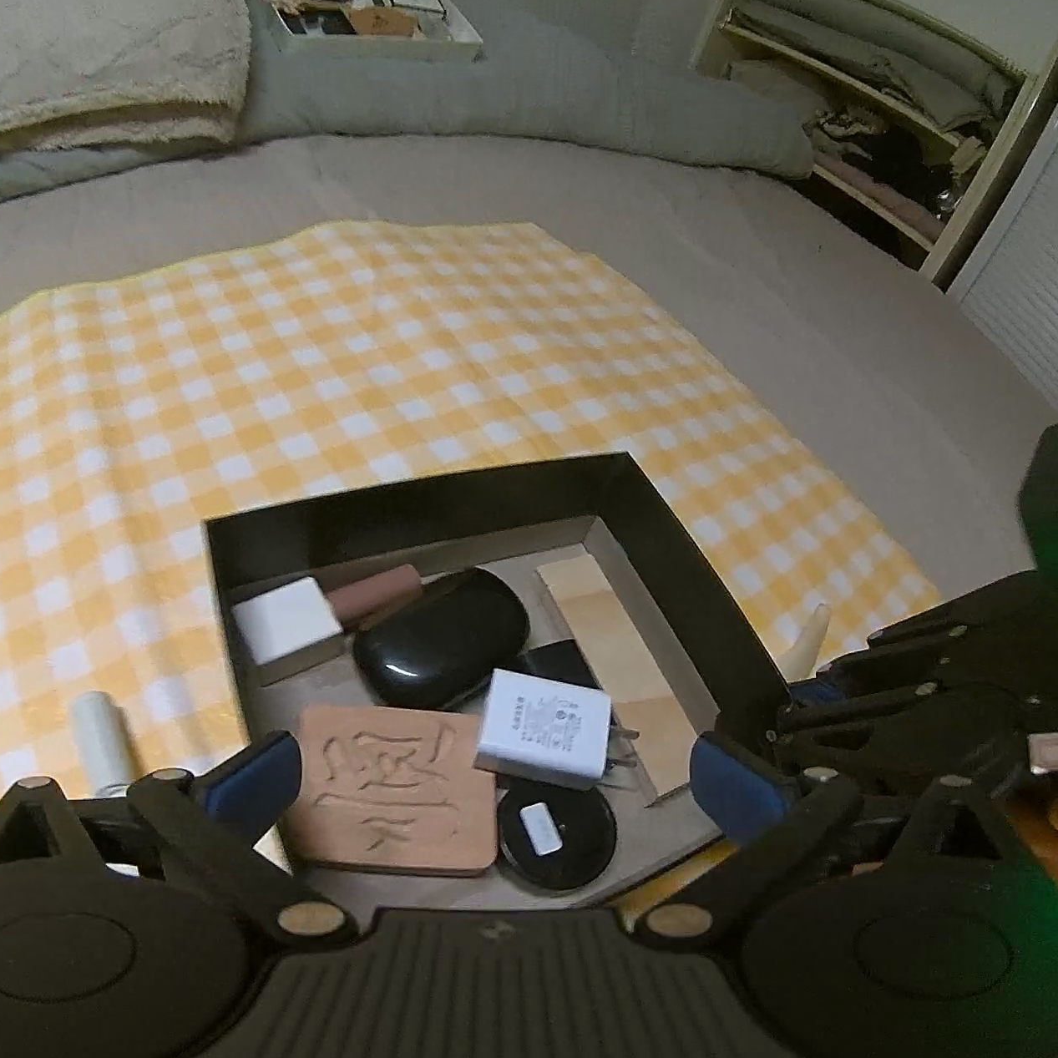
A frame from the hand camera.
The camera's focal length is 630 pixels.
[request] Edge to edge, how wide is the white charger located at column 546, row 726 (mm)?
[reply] 46 mm, roughly.
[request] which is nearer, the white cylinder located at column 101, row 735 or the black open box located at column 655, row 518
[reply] The white cylinder is closest.
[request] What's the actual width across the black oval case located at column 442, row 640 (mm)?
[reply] 46 mm wide.
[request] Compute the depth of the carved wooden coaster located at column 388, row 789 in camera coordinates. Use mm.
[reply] It's 216 mm away.
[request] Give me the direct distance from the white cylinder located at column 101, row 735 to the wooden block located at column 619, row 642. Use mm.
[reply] 224 mm
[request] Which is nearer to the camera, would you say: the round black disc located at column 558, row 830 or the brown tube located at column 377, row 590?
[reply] Closer: the round black disc
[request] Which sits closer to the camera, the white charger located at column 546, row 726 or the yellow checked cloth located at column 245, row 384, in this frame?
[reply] The white charger is in front.
